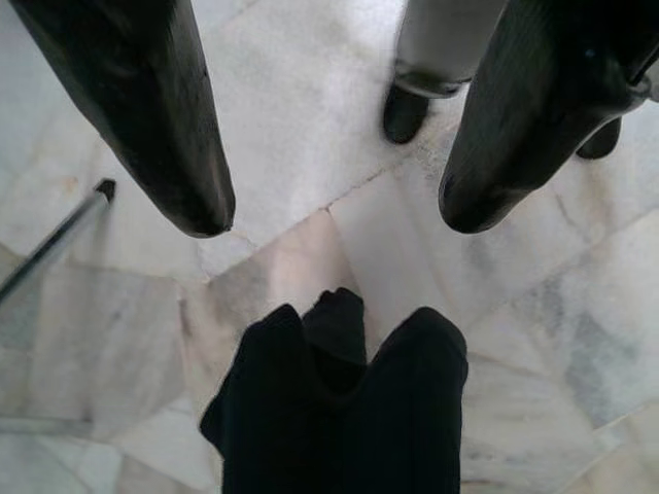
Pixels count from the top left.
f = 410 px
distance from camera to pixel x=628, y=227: 623 mm
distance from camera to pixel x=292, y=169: 642 mm
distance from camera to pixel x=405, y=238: 641 mm
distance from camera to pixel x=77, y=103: 61 mm
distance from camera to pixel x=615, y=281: 633 mm
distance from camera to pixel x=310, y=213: 648 mm
